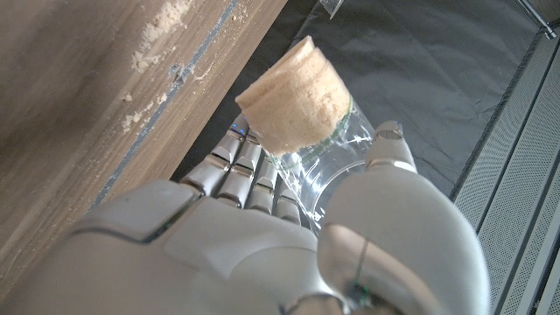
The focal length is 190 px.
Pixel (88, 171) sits 201 millimetres from the camera.
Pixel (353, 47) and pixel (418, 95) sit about 283 millimetres from each other.
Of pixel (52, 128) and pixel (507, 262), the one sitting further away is pixel (507, 262).
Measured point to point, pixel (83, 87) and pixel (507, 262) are 1747 millimetres apart.
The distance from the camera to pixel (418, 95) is 674 millimetres.
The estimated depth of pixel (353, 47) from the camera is 613 millimetres.
